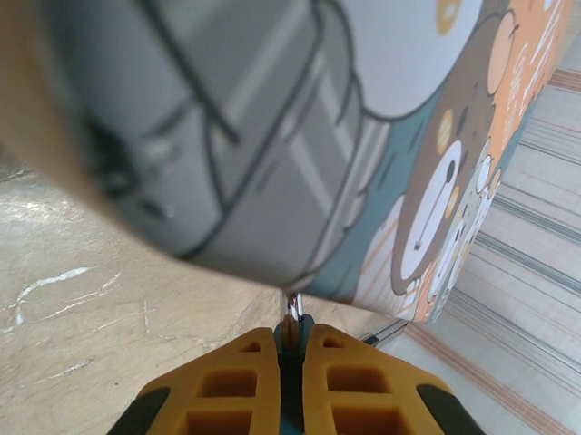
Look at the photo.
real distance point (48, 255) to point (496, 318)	713 millimeters
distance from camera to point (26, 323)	114 millimeters
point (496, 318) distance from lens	632 millimeters
